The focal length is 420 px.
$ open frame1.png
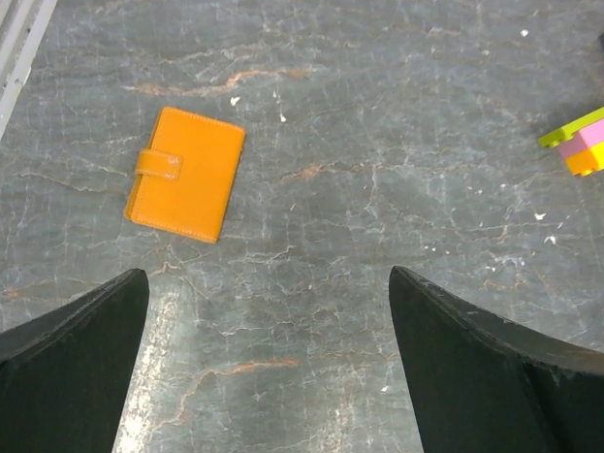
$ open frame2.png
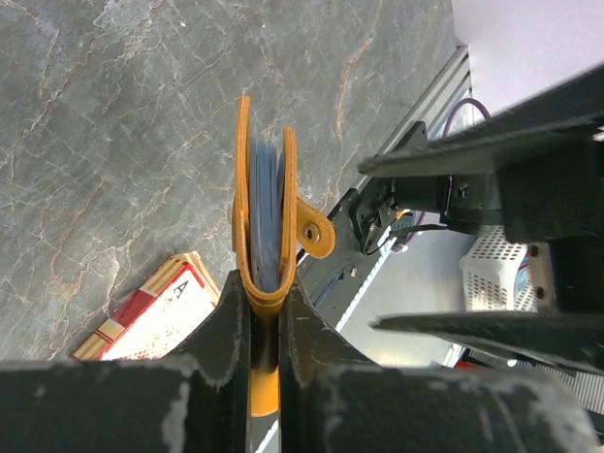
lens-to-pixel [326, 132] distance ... 41.3 cm
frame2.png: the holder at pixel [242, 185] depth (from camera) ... 11.9 cm
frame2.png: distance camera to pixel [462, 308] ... 88.8 cm
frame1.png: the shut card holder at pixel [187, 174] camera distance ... 34.3 cm
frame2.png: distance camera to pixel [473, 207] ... 44.5 cm
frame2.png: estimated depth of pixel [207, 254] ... 31.4 cm
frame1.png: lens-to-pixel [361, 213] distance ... 38.8 cm
